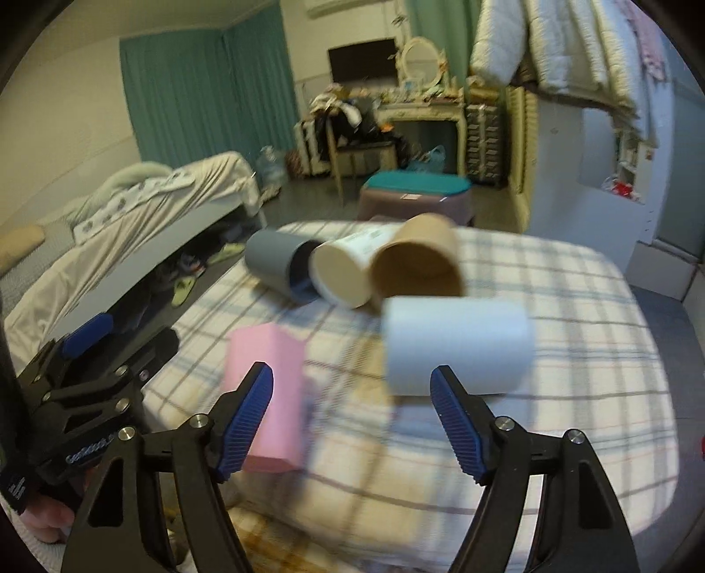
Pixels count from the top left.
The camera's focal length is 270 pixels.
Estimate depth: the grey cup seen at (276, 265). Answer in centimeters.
~27.4 cm

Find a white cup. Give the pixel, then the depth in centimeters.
(455, 346), 15.1 cm

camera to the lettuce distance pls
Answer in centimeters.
Lettuce not visible

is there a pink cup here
Yes

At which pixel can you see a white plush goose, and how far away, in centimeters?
No white plush goose visible

